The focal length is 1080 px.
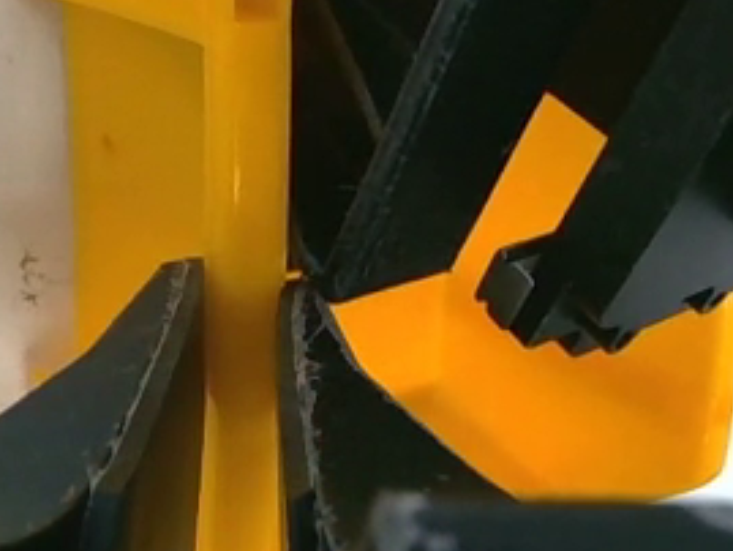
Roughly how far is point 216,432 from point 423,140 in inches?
2.06

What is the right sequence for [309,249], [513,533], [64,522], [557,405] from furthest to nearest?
[557,405]
[309,249]
[64,522]
[513,533]

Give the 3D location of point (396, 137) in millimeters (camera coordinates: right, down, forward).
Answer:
(3, -15, 119)

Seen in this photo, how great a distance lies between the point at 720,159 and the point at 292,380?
0.05m

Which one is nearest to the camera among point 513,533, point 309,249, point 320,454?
point 513,533

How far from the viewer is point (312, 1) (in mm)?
147

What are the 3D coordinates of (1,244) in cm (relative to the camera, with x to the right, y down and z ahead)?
(-6.9, -0.6, 19.9)

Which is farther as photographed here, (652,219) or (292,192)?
(292,192)

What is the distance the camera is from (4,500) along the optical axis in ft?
0.24

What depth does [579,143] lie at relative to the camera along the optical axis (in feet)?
0.74

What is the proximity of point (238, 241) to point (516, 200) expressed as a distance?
0.12m

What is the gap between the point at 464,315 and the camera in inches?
10.44

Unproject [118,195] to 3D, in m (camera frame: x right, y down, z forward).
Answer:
(-0.042, -0.014, 0.180)

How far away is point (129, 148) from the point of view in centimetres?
17.1

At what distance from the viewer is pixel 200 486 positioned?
14.6 centimetres

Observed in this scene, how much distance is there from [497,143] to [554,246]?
1.4 cm

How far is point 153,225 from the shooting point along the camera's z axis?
0.17 meters

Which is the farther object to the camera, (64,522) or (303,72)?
(303,72)

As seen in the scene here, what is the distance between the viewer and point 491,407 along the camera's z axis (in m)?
0.26

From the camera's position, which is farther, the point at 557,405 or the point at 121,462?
the point at 557,405

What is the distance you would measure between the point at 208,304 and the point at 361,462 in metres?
0.06

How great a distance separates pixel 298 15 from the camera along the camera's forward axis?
150 millimetres

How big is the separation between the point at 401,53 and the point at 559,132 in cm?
9.9
